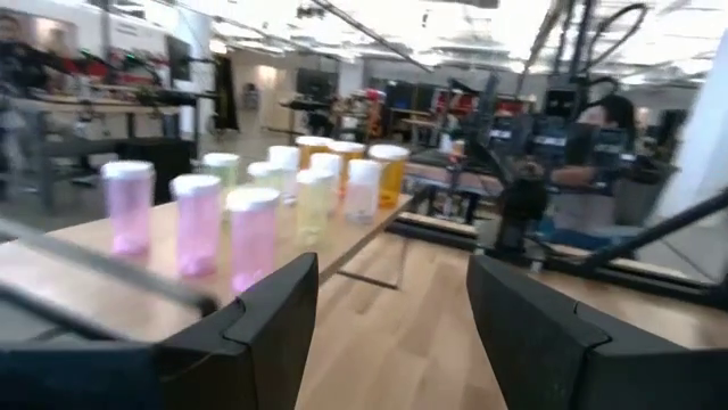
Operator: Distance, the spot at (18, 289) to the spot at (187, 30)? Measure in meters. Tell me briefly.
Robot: ~4.85 m
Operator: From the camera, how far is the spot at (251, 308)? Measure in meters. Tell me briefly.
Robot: Around 0.07 m.
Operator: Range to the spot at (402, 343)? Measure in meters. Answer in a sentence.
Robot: Its depth is about 0.43 m.
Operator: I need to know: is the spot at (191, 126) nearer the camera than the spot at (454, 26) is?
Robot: yes
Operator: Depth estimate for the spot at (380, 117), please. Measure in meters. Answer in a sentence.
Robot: That's 4.71 m.
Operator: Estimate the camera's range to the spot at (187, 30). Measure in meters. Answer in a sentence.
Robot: I'd say 4.17 m.
